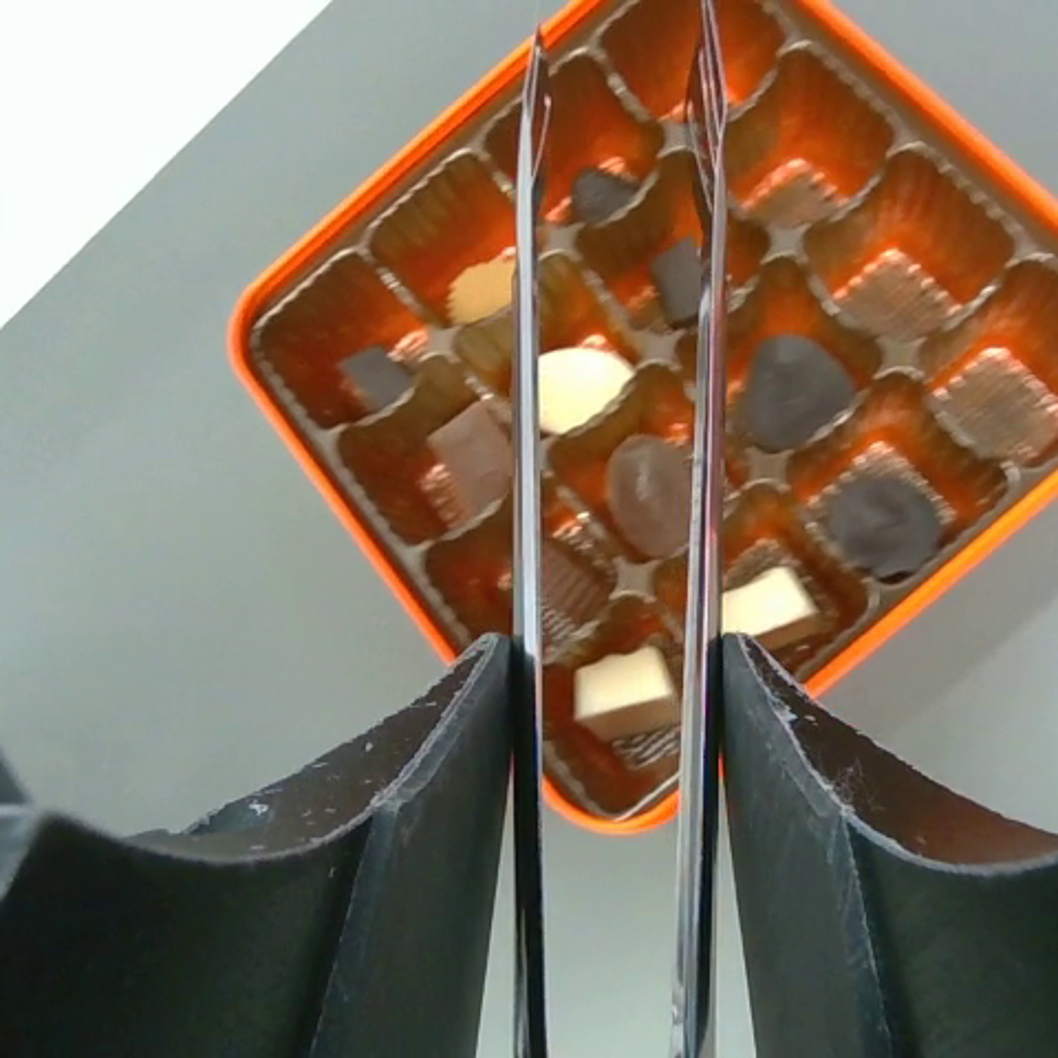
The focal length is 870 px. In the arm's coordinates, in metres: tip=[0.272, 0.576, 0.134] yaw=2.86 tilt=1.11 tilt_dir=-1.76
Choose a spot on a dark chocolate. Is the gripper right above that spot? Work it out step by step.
Dark chocolate: pixel (799, 386)
Going straight down, the gripper lands at: (679, 684)
Gap right in the image ~ 0.034 m
Gap up in the image ~ 0.081 m
Image right, in the arm's axes = (cos(yaw), sin(yaw)) = (cos(2.86), sin(2.86)) = (-0.961, 0.278)
Image up, in the arm's axes = (-sin(yaw), cos(yaw)) = (-0.278, -0.961)
Move = gap right * image right + gap up * image up = 0.034 * (-0.961, 0.278) + 0.081 * (-0.278, -0.961) = (-0.055, -0.068) m
New position = tip + move = (0.272, 0.576) + (-0.055, -0.068) = (0.217, 0.508) m
Length of the move = sqrt((-0.055)**2 + (-0.068)**2) = 0.087 m
Lined up (within 0.02 m)? 0.087 >= 0.02, so no
